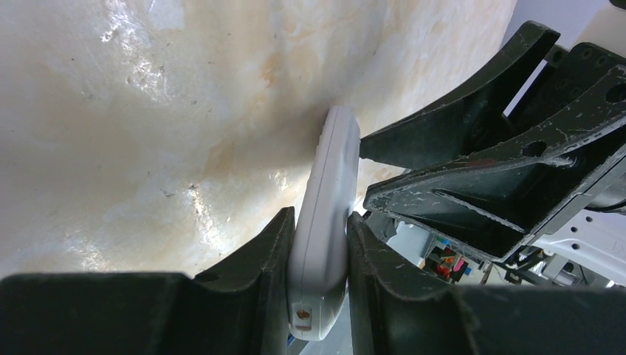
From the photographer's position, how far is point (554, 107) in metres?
0.16

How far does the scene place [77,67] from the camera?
9.0 centimetres

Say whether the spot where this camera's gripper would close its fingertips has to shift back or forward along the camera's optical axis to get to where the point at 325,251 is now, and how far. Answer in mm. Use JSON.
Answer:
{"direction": "back", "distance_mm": 39}

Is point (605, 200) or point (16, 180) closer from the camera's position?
point (16, 180)

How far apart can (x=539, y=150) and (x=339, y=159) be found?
0.09m

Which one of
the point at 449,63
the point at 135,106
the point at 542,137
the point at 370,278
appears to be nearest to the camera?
the point at 370,278

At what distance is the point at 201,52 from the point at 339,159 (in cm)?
7.4

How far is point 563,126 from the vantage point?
13.0 centimetres

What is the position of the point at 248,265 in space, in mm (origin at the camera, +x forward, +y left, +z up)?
(83, 18, -23)

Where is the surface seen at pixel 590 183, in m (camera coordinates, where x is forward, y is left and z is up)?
(0.136, -0.118, -0.003)

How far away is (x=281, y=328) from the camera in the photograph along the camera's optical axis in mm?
93

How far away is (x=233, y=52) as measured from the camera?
129 millimetres

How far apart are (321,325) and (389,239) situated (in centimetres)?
35.7

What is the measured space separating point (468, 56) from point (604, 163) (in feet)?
1.07

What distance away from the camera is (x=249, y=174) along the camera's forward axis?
170 mm

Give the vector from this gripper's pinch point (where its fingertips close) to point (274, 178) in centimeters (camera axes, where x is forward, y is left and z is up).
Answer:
(4.2, 2.6, 1.9)

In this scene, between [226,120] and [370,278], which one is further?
[226,120]

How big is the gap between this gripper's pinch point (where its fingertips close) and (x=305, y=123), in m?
0.07

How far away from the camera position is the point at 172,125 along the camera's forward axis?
122 millimetres

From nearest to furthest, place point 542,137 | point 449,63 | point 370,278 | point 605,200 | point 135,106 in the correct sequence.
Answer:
point 370,278
point 135,106
point 542,137
point 605,200
point 449,63

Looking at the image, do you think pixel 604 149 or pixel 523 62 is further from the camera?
pixel 523 62

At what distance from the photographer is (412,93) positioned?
1.013ft

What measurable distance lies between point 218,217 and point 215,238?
0.01 metres

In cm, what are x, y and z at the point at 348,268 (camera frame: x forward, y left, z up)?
(11.3, -1.1, -3.2)

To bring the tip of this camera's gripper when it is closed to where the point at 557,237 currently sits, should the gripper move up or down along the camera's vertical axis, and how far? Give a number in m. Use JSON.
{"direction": "down", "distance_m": 0.050}

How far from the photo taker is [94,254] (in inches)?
4.69

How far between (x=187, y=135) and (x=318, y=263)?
0.07m
